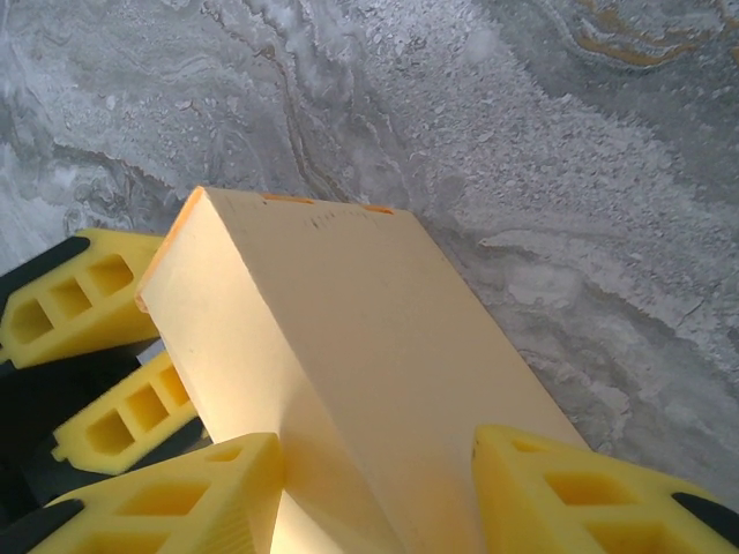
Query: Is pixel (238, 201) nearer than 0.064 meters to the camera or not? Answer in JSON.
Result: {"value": false}
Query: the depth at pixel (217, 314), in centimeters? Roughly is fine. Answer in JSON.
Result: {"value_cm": 10}
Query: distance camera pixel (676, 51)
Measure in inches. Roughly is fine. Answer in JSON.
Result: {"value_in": 5}
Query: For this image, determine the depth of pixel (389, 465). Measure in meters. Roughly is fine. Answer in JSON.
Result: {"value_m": 0.08}
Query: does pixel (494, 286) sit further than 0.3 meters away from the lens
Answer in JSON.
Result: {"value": false}
